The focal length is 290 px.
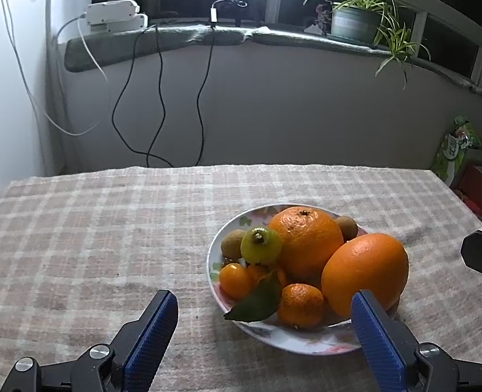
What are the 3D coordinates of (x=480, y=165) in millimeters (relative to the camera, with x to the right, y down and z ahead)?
(857, -133, 758)

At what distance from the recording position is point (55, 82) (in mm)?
544

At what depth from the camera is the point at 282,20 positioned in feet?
3.987

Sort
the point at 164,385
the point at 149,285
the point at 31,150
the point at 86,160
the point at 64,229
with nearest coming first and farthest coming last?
the point at 164,385, the point at 149,285, the point at 64,229, the point at 31,150, the point at 86,160

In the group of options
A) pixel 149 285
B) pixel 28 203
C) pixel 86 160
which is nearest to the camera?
pixel 149 285

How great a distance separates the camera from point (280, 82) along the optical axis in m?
0.649

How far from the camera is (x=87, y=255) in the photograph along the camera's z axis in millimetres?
277

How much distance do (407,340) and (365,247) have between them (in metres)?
0.134

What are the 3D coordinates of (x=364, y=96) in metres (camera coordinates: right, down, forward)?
(0.330, -0.280, 0.694)

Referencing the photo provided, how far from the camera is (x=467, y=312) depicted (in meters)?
0.225

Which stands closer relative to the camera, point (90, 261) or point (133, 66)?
point (90, 261)

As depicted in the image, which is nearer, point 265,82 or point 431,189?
point 431,189

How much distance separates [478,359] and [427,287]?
107mm

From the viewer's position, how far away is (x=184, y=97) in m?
0.623

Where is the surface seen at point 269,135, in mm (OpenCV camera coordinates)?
(72, -157, 728)

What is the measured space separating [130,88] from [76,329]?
52.8 cm

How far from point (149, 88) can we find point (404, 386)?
0.659 metres

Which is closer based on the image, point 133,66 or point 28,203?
point 28,203

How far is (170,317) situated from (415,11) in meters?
1.892

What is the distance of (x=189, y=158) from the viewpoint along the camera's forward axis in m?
0.731

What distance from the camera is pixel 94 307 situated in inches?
8.88

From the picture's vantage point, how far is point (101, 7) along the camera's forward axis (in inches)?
19.34

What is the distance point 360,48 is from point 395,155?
38.5 centimetres
